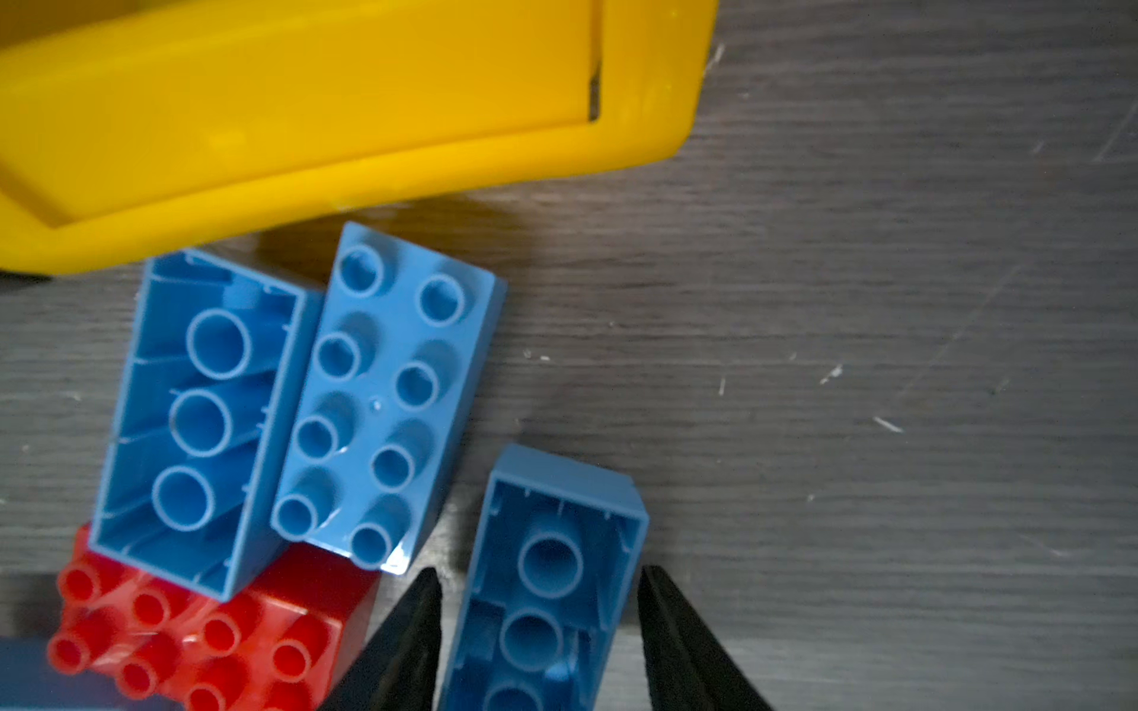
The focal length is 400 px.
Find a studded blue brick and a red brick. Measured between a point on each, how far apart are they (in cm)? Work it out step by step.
Studded blue brick: at (389, 394), depth ≈ 8.1 cm
Red brick: at (203, 640), depth ≈ 8.7 cm
Difference across the image ≈ 6.7 cm
Depth difference = 8.7 - 8.1 = 0.6 cm
Straight-line distance = √(difference across the image² + depth difference²) = √(6.7² + 0.6²) = 6.7 cm
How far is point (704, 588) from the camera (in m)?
0.103
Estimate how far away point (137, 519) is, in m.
0.089
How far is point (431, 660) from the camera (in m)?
0.086
